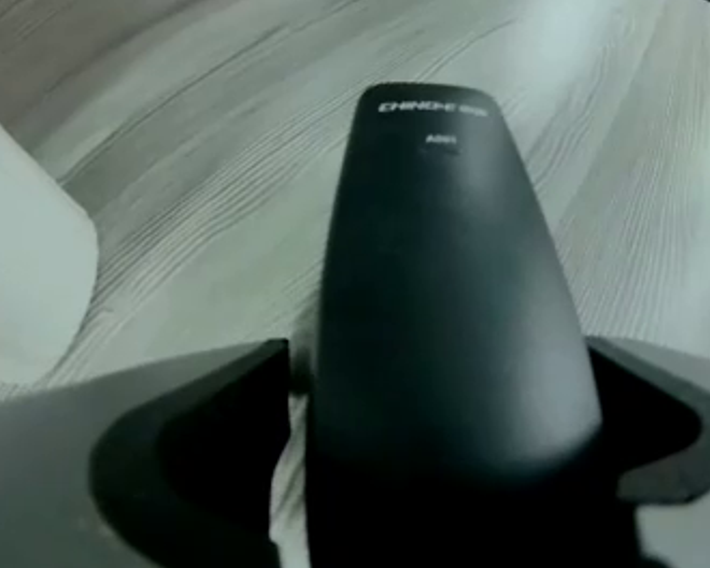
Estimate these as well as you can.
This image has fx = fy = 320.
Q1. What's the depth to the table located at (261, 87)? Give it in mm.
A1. 167 mm

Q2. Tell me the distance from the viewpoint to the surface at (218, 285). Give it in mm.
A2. 128 mm

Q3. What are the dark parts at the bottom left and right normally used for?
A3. They are gripper fingers, used for grasping and holding things.

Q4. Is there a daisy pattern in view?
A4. No, there is no daisy pattern in view.

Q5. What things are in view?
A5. A black object with white lettering that looks like a telephone handset, part of a white object, a wood-grain surface and the gripper's fingers.

